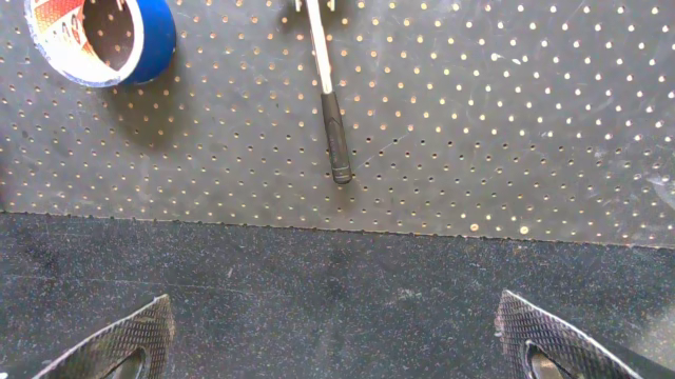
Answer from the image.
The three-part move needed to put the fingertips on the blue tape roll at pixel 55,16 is 23 centimeters to the left, 7 centimeters up and 23 centimeters forward.
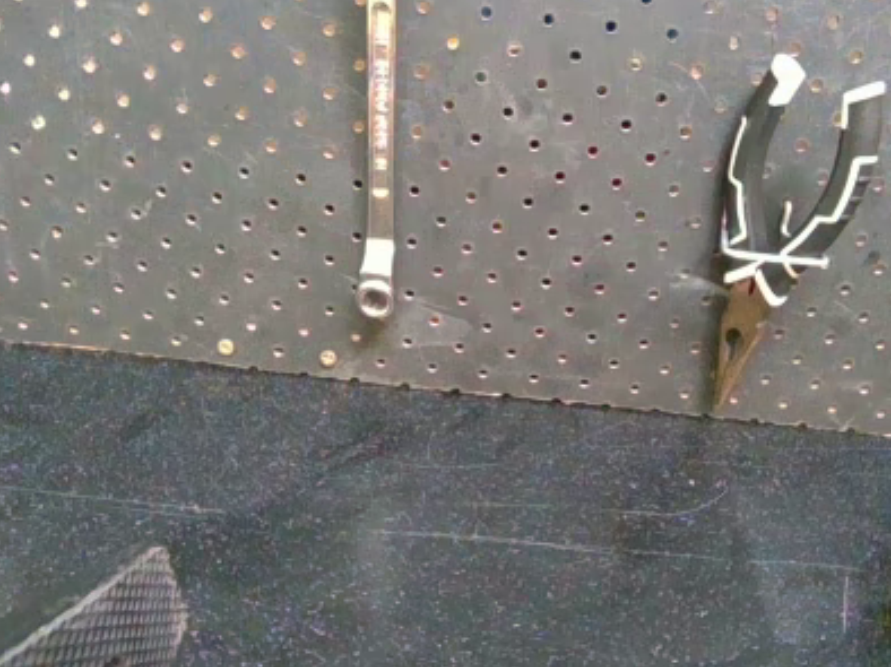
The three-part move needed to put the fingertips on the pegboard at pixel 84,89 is 21 centimeters to the left, 2 centimeters up and 25 centimeters forward.
